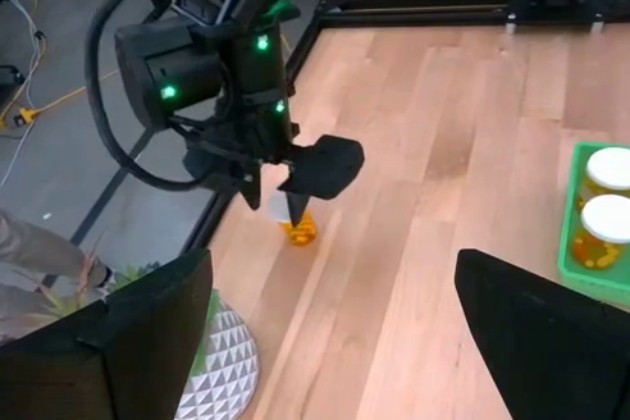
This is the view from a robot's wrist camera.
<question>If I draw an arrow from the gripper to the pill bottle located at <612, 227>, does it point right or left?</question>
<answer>right</answer>
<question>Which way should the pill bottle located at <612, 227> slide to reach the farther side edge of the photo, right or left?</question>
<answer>left</answer>
